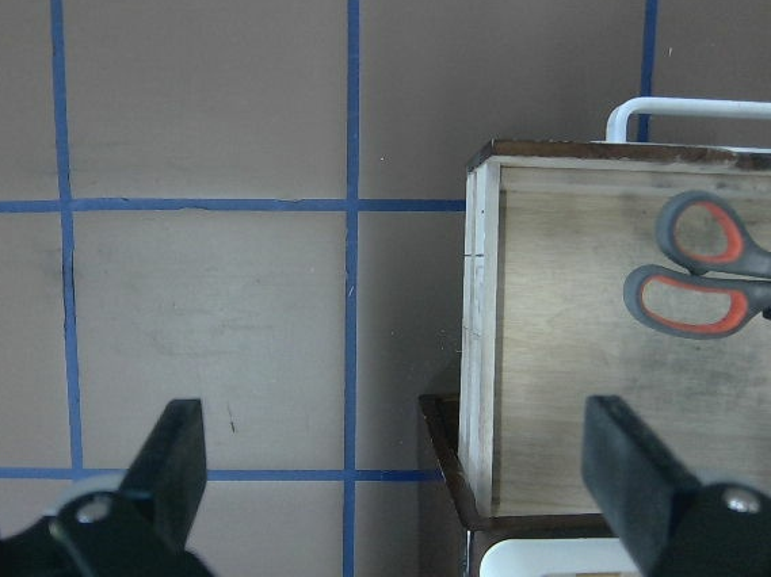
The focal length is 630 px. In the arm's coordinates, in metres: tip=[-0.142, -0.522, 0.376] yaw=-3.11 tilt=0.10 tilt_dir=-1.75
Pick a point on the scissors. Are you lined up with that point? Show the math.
Scissors: pixel (745, 259)
Spot straight below the gripper: (363, 248)
Offset right in the picture ≈ 0.224 m
Offset up in the picture ≈ 0.006 m
Picture right, in the arm's axes = (cos(yaw), sin(yaw)) = (cos(-3.11), sin(-3.11)) = (-1.000, -0.032)
Picture up, in the arm's axes = (-sin(yaw), cos(yaw)) = (0.032, -1.000)
Move = offset right × picture right + offset up × picture up = 0.224 × (-1.000, -0.032) + 0.006 × (0.032, -1.000) = (-0.224, -0.013) m
New position = tip + move = (-0.142, -0.522) + (-0.224, -0.013) = (-0.366, -0.535) m
Length of the move = √((-0.224)² + (-0.013)²) = 0.224 m
Lined up (within 0.02 m)? 0.224 ≥ 0.02, so no
